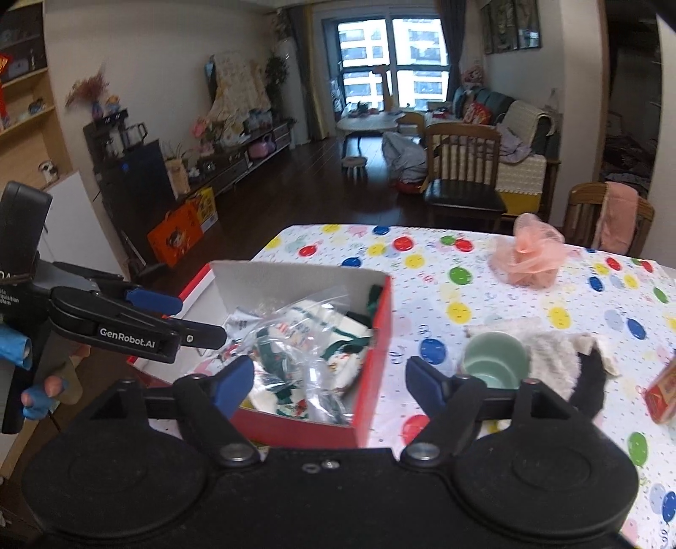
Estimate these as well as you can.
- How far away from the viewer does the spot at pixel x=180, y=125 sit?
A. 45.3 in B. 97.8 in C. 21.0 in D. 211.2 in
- B
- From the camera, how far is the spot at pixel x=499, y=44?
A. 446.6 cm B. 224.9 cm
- B
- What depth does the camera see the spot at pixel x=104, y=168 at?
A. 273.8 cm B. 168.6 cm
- B
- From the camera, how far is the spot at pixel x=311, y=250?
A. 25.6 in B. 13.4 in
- A
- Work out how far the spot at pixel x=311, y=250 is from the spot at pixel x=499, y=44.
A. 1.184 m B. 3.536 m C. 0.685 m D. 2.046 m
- B
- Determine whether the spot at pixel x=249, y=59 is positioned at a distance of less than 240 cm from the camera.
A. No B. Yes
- A
